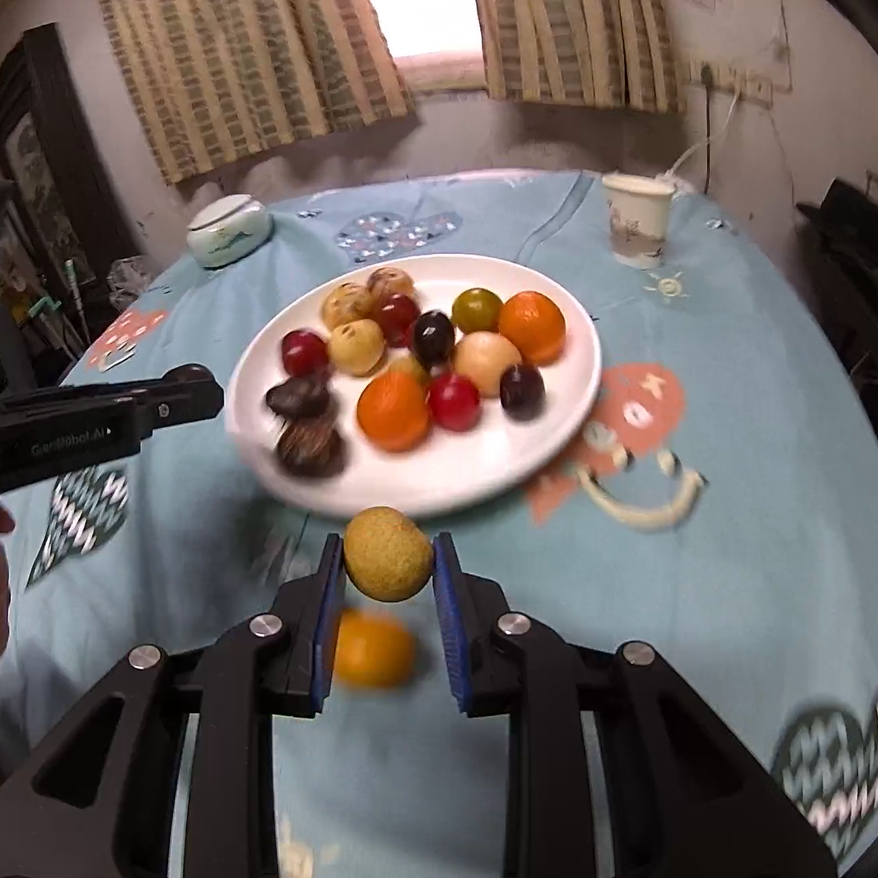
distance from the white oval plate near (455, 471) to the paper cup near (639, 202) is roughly 29.6cm
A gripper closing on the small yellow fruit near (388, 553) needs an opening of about 2.8cm.
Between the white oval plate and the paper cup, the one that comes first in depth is the white oval plate.
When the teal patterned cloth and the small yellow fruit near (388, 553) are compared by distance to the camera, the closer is the small yellow fruit.
